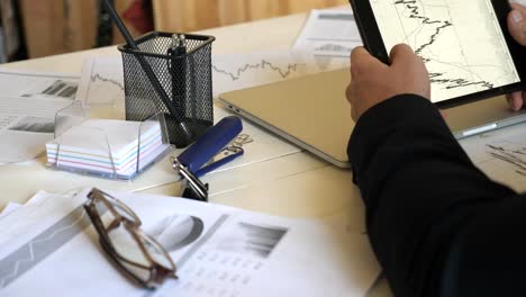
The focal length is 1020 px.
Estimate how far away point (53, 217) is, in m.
0.890
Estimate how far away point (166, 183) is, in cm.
96.4
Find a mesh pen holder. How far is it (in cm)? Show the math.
Location: (173, 83)
Opposite edges: (148, 33), (195, 140)
Apparent size = √((195 - 148)² + (140 - 33)²) = 117 px
True size ≈ 11.8 cm
Distance = focal length · true size / apparent size = 1020 · 11.8 / 117 = 102.9 cm
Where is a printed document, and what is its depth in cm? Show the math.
Location: (329, 34)
Opposite edges: (298, 37), (359, 32)
Apparent size = √((359 - 298)² + (37 - 32)²) = 61 px
True size ≈ 8.3 cm
Distance = focal length · true size / apparent size = 1020 · 8.3 / 61 = 138.8 cm
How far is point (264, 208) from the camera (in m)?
0.906
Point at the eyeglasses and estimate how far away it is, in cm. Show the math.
Location: (128, 241)
Opposite edges: (88, 194), (162, 281)
Apparent size = √((162 - 88)² + (281 - 194)²) = 114 px
True size ≈ 9.4 cm
Distance = focal length · true size / apparent size = 1020 · 9.4 / 114 = 84.1 cm
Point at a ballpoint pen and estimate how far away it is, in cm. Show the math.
Location: (179, 71)
Opposite edges: (178, 34), (180, 117)
Apparent size = √((180 - 178)² + (117 - 34)²) = 83 px
True size ≈ 8.4 cm
Distance = focal length · true size / apparent size = 1020 · 8.4 / 83 = 103.2 cm
